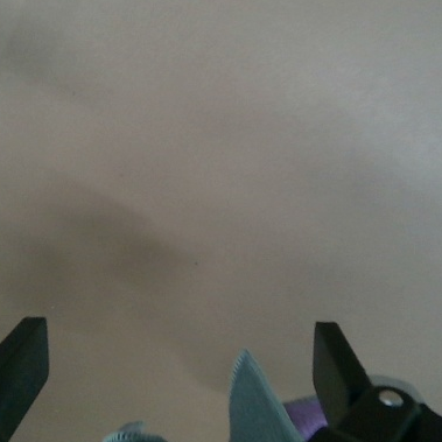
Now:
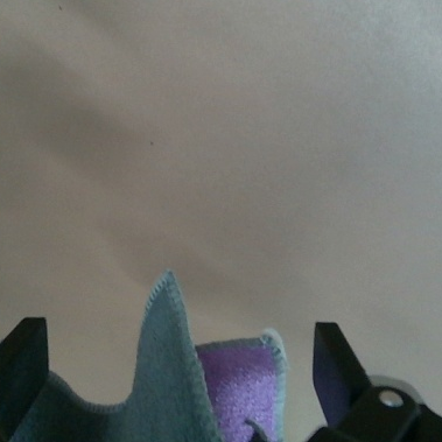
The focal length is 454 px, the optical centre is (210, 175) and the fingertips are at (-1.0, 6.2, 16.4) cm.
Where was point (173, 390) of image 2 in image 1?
[266, 430]
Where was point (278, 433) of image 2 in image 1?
out of view
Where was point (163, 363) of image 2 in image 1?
[254, 413]
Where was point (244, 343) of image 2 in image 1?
[308, 400]
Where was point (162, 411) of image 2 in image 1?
out of view
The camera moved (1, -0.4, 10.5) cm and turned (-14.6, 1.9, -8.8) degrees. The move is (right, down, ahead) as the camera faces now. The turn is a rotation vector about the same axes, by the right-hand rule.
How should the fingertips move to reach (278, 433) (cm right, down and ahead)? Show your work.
Same point in image 1: out of view, so can't triangulate
Depth ≈ 19.4 cm
Right of the camera ≈ 2.9 cm
Down from the camera ≈ 11.2 cm
From the fingertips = (right, down, depth) − fingertips = (2.9, 11.2, 19.4) − (-1.0, 6.2, 16.4) = (3.9, 5.0, 3.0) cm
If I closed now, would that point be between the fingertips? no
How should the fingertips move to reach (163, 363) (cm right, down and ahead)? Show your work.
Same point in image 1: (254, 413)
Lens distortion: small
Corrected for the turn = (254, 413) rotated by (14.6, -1.9, 8.8) degrees = (210, 283)
Shift in y = 283 − 363 = -80 px
Pixels from centre = 283 − 175 = 108 px
Depth = (focal length × move down − pixels from centre × move ahead) ÷ shift = (454 × (-0.4) − 108 × 10.5) ÷ (-80) = (-181.6 − 1134) ÷ (-80) = -1315.6 ÷ (-80) = 16.4 cm
Right of the camera = (x − centre x) × depth ÷ focal length = (163 − 210) × 16.4 ÷ 454 = -1.7 cm
Down from the camera = (y − centre y) × depth ÷ focal length = (363 − 175) × 16.4 ÷ 454 = 6.8 cm
From the fingertips = (right, down, depth) − fingertips = (-1.7, 6.8, 16.4) − (-1.0, 6.2, 16.4) = (-0.7, 0.6, 0.0) cm
If I closed now, would that point be between the fingertips? yes
